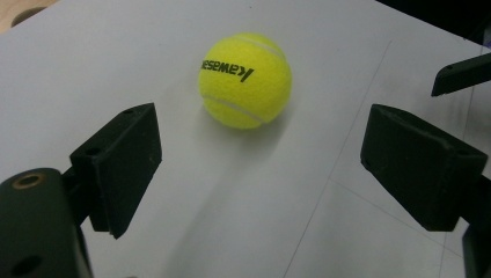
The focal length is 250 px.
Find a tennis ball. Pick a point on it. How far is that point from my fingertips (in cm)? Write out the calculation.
Where the fingertips would meet: at (256, 128), depth ≈ 10.8 cm
Tennis ball: at (244, 80), depth ≈ 15.3 cm
Ahead = object depth − fingertip depth = 15.3 − 10.8 = 4.5 cm
Right of the fingertips ≈ -0.5 cm
Down from the fingertips ≈ -3.1 cm
Distance = √(ahead² + right² + down²) = √(4.5² + (-0.5)² + (-3.1)²) = 5.5 cm
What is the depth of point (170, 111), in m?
0.20
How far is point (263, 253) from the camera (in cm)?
16.3
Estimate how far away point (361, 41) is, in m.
0.27
